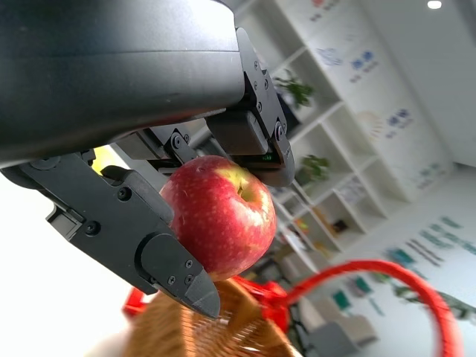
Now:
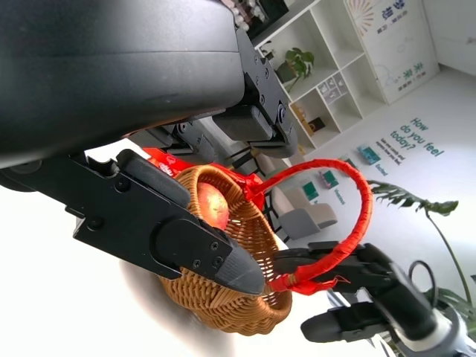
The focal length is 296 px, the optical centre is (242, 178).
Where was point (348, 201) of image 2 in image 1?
[388, 312]
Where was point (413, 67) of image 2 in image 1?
[429, 167]
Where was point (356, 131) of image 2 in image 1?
[383, 232]
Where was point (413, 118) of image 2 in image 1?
[442, 216]
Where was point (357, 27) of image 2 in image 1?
[367, 134]
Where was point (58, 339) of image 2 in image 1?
out of view
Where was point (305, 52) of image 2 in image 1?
[320, 158]
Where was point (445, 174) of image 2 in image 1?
out of view
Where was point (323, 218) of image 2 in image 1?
[361, 333]
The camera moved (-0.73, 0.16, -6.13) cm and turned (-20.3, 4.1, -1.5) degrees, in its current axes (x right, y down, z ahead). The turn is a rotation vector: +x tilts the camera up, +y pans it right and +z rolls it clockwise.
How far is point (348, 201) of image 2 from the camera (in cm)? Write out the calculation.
Match in image 1: (388, 312)
Lens distortion: small
With the camera's turn undone = (388, 312) rotated by (20.3, -4.1, 1.5) degrees = (349, 200)
Disparity in x = 349 - 348 = 1 px, too small to triangulate
Estimated depth: about 327.2 cm
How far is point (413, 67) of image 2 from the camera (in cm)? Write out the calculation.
Match in image 1: (429, 167)
Lens distortion: small
With the camera's turn undone = (429, 167) rotated by (20.3, -4.1, 1.5) degrees = (415, 64)
Disparity in y = 64 - 67 = -3 px, too small to triangulate
Estimated depth: about 360.5 cm
